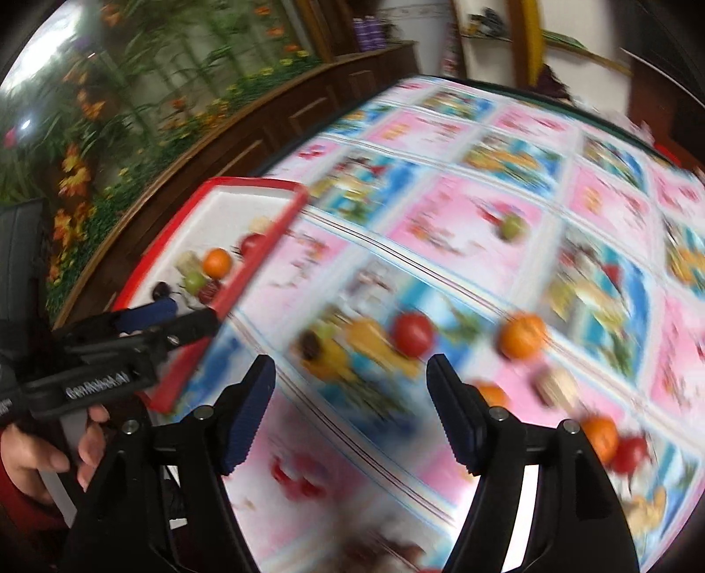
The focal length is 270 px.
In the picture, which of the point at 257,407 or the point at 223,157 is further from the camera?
the point at 223,157

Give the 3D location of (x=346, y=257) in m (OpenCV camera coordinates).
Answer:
(-0.003, -0.032, 0.261)

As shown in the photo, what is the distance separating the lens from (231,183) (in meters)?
0.361

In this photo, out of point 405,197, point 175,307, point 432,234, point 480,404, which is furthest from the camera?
point 405,197

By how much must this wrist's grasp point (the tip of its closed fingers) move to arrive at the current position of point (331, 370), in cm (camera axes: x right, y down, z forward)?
(-1.5, 2.5, 7.6)

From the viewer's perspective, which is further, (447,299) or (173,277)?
(173,277)

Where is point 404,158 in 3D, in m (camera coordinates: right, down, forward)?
(0.073, -0.176, 0.325)

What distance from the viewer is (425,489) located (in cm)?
13.9

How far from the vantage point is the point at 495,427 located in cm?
6.6

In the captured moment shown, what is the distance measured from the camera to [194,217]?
0.372 metres

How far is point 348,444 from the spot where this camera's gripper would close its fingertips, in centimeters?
8.4

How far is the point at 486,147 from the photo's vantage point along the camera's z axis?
0.298 meters

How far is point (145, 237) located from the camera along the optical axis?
2.617 ft

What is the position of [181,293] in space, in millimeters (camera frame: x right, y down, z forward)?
(-211, 4, 294)

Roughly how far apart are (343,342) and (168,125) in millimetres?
1094

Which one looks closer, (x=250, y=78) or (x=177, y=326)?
(x=177, y=326)

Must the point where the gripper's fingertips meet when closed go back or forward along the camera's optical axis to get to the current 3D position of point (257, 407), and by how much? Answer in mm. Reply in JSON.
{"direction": "back", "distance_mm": 38}

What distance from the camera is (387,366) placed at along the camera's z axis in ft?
0.638

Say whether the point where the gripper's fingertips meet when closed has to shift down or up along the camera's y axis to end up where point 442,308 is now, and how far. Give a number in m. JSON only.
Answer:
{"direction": "up", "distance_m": 0.023}

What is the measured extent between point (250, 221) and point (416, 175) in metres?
0.215

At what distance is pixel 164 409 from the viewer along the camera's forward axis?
0.648 ft

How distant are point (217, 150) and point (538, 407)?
45.83 inches

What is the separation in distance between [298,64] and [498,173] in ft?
4.026

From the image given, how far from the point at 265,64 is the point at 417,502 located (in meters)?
1.438

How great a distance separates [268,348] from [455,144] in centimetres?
34.7

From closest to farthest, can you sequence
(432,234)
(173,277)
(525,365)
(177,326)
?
1. (177,326)
2. (525,365)
3. (432,234)
4. (173,277)

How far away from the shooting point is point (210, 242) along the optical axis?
32.9cm
